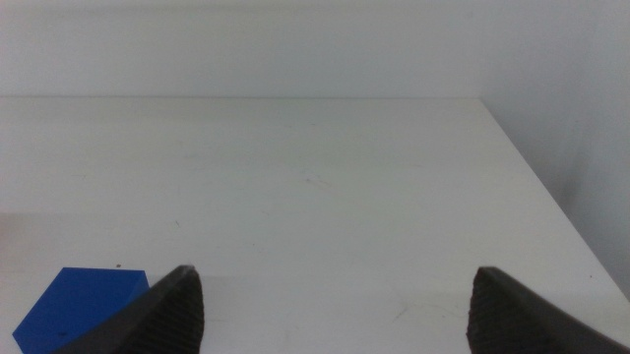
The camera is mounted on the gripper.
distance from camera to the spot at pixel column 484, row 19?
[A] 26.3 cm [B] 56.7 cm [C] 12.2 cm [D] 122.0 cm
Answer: B
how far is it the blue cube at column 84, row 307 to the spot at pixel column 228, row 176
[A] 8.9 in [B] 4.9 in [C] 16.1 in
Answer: A
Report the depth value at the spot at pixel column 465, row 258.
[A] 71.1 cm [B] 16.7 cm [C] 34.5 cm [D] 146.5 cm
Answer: C
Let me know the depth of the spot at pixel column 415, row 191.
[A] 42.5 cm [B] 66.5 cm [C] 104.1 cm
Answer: A
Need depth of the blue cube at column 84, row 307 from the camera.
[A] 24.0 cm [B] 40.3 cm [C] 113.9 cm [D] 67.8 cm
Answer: A
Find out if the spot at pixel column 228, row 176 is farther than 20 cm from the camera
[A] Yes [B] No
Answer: A
